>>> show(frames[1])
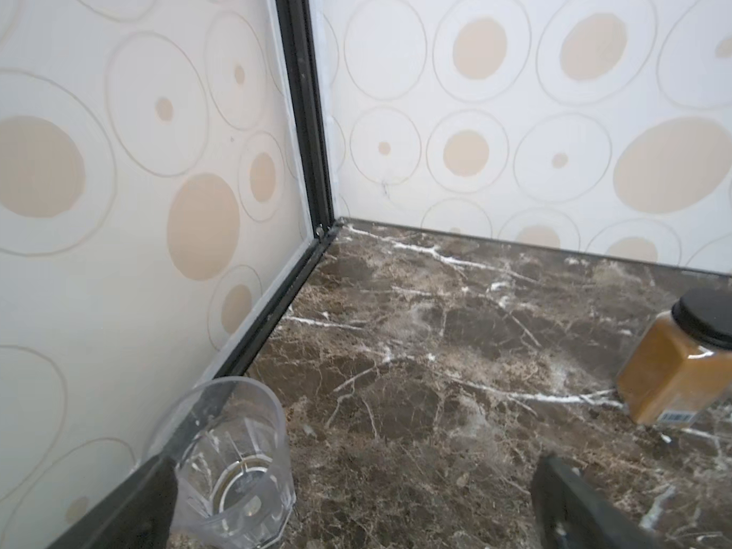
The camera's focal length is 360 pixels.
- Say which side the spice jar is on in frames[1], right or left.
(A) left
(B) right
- B
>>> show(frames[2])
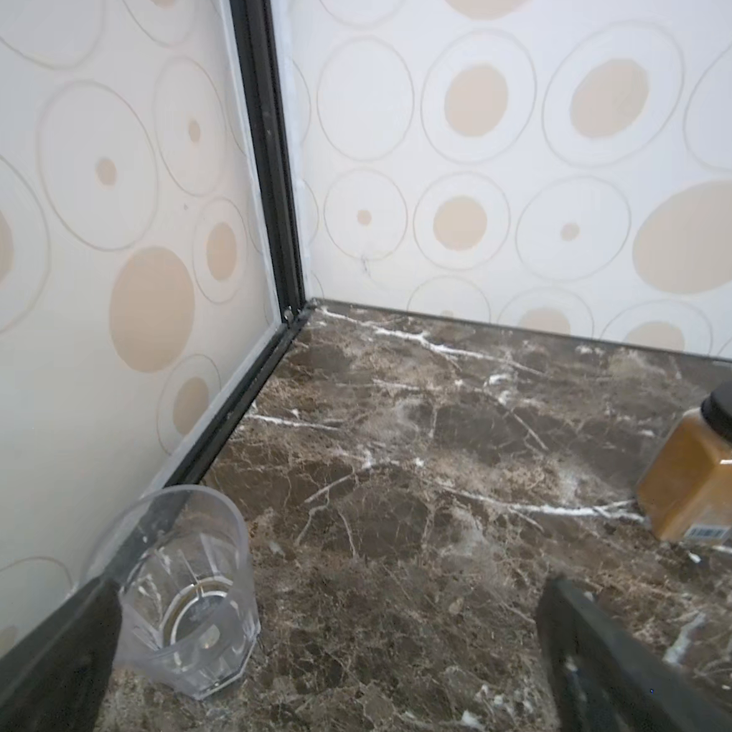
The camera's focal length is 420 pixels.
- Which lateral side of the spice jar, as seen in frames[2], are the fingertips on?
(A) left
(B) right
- A
